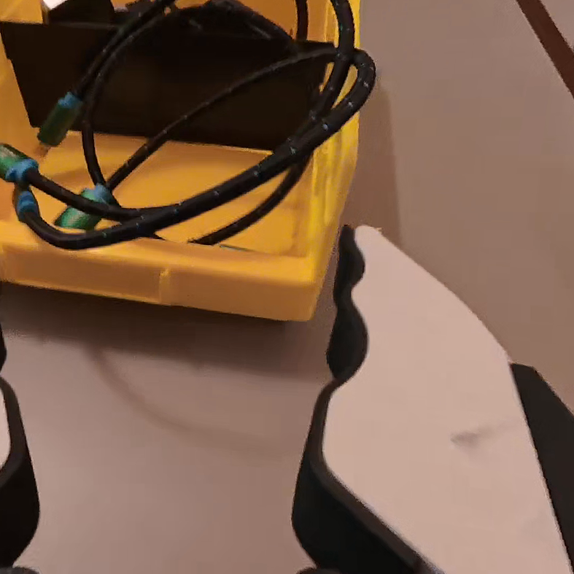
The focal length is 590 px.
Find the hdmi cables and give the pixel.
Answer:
(224,169)

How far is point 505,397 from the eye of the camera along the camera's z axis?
0.091 m

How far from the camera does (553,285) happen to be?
13.13 inches

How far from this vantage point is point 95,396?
254 mm

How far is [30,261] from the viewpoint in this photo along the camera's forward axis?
247mm

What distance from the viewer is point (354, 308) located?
104mm

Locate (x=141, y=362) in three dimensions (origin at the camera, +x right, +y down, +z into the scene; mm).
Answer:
(-71, 35, 270)

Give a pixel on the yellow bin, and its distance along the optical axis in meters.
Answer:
(148,271), 0.245 meters

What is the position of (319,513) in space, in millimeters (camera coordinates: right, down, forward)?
(3, 28, 76)

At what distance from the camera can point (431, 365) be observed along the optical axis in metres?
0.094

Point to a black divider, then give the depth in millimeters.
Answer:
(171, 86), 344 millimeters

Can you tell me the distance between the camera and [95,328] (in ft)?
0.911

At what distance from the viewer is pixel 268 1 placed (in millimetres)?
437
